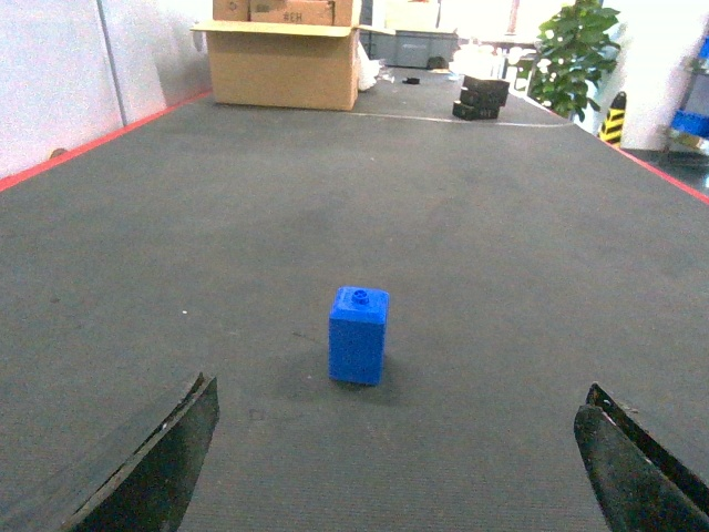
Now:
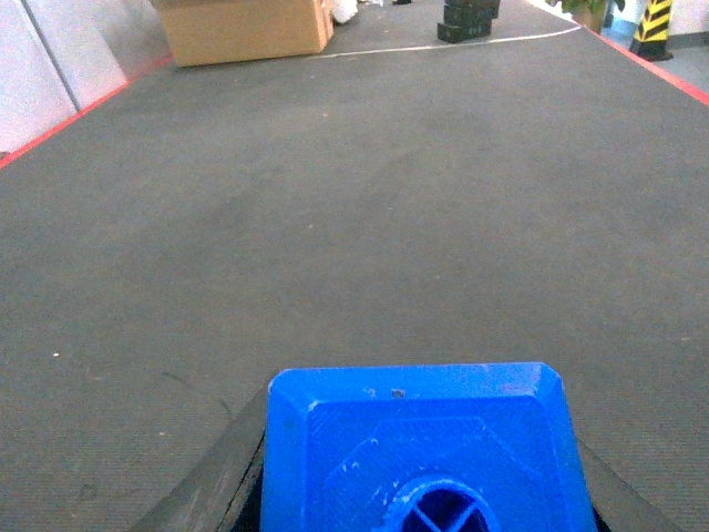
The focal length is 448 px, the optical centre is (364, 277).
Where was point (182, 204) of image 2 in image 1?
[262, 210]
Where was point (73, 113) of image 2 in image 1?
[121, 127]
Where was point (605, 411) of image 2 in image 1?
[673, 385]
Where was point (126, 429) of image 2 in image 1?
[278, 370]
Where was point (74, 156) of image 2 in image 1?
[138, 161]
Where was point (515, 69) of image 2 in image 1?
[527, 146]
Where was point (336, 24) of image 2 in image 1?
[358, 90]
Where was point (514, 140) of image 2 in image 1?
[543, 198]
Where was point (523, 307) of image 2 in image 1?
[588, 313]
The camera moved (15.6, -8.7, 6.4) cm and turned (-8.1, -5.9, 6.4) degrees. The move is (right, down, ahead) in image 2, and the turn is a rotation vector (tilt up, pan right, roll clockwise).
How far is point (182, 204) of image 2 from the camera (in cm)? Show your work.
In image 1: (262, 210)
Lens distortion: small
With the camera's turn undone = (262, 210) rotated by (8.1, 5.9, -6.4) degrees = (297, 155)
Shift in x = 297 - 182 = 115 px
Pixels from centre = 297 - 364 = -67 px
Depth = (focal length · move right - pixels from centre · move ahead) / shift = (448 · 15.6 - (-67) · 6.4) / 115 = (6988.8 - (-428.8)) / 115 = 7417.6 / 115 = 64.5 cm
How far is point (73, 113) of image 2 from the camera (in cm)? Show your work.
In image 1: (121, 127)
Lens distortion: small
With the camera's turn undone = (121, 127) rotated by (8.1, 5.9, -6.4) degrees = (148, 89)
Shift in x = 148 - 73 = 75 px
Pixels from centre = 148 - 364 = -216 px
Depth = (focal length · move right - pixels from centre · move ahead) / shift = (448 · 15.6 - (-216) · 6.4) / 75 = (6988.8 - (-1382.4)) / 75 = 8371.2 / 75 = 111.6 cm
